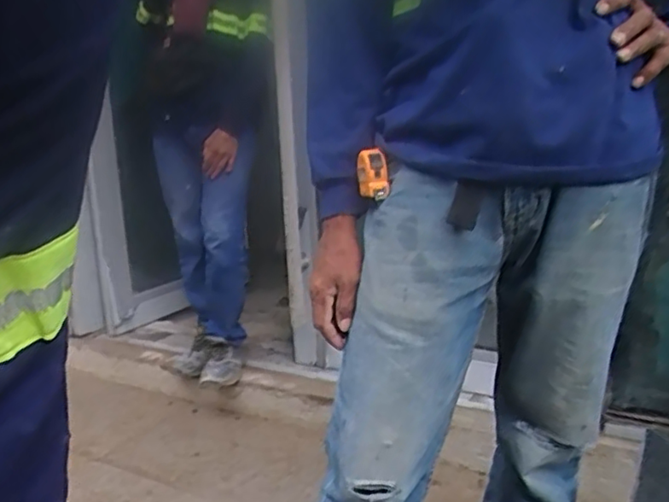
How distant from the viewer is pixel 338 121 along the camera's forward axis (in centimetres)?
83.3

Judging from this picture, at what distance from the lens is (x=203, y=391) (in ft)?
6.572

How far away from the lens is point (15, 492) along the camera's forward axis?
0.947 feet

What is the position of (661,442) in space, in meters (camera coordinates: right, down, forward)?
(0.467, 0.274, 0.875)

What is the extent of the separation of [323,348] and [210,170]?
2.109ft

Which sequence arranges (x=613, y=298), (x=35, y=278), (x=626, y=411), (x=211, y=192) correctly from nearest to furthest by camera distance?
(x=35, y=278)
(x=613, y=298)
(x=626, y=411)
(x=211, y=192)

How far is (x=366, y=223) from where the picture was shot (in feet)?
2.585

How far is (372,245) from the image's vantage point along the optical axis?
2.468ft

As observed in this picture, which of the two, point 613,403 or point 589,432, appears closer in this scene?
point 589,432

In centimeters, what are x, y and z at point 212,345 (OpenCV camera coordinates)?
(-38.8, 29.9, 194.2)

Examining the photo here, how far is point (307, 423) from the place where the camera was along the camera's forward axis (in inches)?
68.45

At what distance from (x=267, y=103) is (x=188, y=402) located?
112.1cm

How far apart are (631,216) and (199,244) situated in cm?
144.4

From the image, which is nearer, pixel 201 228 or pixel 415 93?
pixel 415 93

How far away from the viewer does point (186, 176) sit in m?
1.898

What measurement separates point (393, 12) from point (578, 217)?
367 mm

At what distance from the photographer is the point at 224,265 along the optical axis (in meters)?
1.833

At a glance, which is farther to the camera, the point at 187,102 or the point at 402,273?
the point at 187,102

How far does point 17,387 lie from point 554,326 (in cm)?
60.5

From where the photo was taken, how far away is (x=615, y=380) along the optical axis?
136.8 centimetres

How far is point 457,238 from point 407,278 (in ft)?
0.252

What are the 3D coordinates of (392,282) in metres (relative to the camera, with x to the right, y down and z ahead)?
(0.069, 0.037, 0.725)

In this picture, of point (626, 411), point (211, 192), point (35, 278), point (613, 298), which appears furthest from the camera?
point (211, 192)
